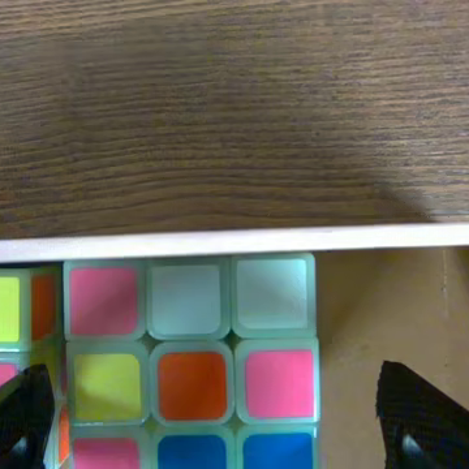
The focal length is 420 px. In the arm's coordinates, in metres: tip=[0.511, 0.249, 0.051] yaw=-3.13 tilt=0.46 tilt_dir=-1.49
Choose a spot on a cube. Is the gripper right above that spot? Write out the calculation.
Cube: pixel (188, 300)
Where the gripper would land: (202, 388)
Offset right in the picture ≈ -0.003 m
Offset up in the picture ≈ 0.020 m
Picture right, in the arm's axes = (cos(yaw), sin(yaw)) = (cos(-3.13), sin(-3.13)) = (-1.000, -0.012)
Picture up, in the arm's axes = (-sin(yaw), cos(yaw)) = (0.012, -1.000)
Move = offset right × picture right + offset up × picture up = -0.003 × (-1.000, -0.012) + 0.020 × (0.012, -1.000) = (0.003, -0.020) m
Goal = tip + move = (0.511, 0.249) + (0.003, -0.020) = (0.514, 0.229) m
Length of the move = √(0.003² + (-0.020)²) = 0.02022 m
Lined up (within 0.02 m)? 0.02022 ≥ 0.02, so no
